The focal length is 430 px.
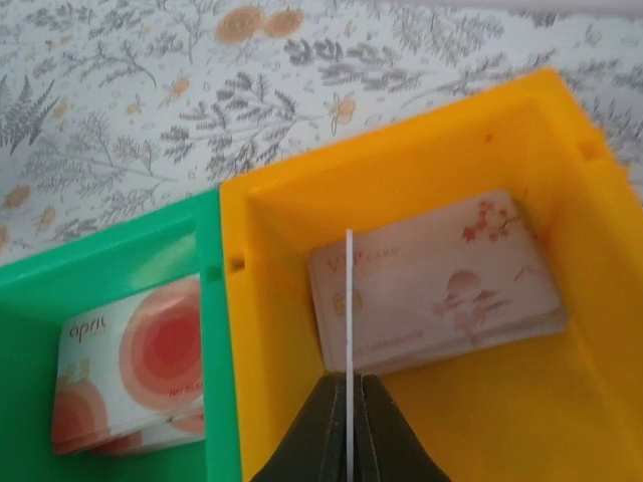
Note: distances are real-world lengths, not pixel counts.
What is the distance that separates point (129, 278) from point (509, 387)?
16.2cm

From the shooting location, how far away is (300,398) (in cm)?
13.5

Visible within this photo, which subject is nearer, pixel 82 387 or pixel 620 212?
pixel 620 212

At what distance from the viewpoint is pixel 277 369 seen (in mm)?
127

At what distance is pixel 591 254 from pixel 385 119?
14.8 cm

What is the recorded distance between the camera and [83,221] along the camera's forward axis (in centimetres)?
29.7

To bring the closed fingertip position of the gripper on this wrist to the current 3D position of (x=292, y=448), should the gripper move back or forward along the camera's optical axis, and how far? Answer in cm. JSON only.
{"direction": "back", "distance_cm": 3.2}

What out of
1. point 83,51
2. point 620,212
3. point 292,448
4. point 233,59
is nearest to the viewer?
point 292,448

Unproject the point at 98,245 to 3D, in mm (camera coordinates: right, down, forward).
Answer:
(-84, 2, 167)

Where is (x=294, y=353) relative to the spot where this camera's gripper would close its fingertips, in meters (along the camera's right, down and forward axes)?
(-0.016, 0.003, 0.049)

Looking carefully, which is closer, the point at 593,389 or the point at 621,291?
the point at 621,291

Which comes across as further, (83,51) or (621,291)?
(83,51)

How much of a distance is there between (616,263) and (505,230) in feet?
0.18

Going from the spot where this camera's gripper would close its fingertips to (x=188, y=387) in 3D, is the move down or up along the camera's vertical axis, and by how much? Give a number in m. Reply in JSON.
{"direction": "down", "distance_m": 0.022}

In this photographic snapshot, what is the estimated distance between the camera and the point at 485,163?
0.15 metres

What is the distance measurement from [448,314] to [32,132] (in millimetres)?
369

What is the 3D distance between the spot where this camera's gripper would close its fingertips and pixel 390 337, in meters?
0.07

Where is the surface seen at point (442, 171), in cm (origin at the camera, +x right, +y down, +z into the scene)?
(4.5, -2.6, 15.6)

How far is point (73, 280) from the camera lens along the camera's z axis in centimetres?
18.0

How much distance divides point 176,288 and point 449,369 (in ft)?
0.40

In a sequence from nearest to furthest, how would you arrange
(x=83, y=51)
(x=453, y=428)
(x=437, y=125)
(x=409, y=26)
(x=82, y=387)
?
(x=437, y=125) → (x=453, y=428) → (x=82, y=387) → (x=409, y=26) → (x=83, y=51)

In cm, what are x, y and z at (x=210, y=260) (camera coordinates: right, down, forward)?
(-3.7, 0.7, 14.7)

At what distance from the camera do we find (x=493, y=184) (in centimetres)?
16.9

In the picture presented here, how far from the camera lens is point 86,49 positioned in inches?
15.47

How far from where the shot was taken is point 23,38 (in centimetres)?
44.1

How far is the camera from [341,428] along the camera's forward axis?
0.07 meters

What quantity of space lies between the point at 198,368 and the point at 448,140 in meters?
0.13
